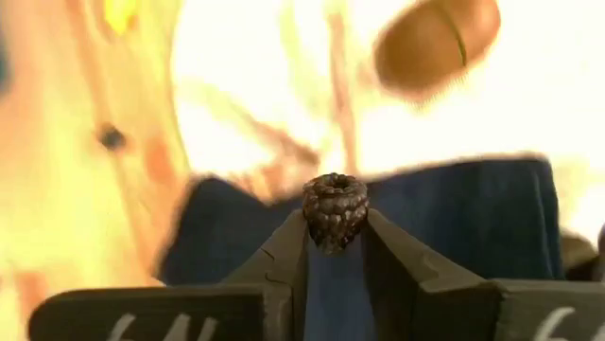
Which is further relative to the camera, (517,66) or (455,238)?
(517,66)

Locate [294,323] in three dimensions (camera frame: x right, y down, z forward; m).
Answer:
(-0.003, 0.032, 0.063)

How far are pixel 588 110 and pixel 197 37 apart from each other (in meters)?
0.25

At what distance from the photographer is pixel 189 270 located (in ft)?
0.53

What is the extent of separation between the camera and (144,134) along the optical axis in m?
0.21

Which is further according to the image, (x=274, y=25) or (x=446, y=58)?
(x=274, y=25)

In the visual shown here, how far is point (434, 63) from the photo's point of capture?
16.0 centimetres

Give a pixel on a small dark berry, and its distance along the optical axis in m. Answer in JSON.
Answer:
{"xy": [335, 208], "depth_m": 0.097}

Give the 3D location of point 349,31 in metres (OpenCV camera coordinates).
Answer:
(0.027, -0.093, 0.204)

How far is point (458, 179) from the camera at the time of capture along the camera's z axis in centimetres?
16.0

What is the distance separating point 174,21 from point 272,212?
0.17 meters

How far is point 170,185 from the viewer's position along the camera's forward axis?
0.676 ft

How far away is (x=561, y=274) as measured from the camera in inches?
5.03

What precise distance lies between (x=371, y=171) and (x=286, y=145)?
0.201 feet

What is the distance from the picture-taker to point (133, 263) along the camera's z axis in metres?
0.20

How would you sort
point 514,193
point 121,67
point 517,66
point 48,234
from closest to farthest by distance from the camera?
1. point 514,193
2. point 517,66
3. point 48,234
4. point 121,67

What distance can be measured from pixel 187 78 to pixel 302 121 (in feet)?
0.30

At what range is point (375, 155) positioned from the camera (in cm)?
16.9
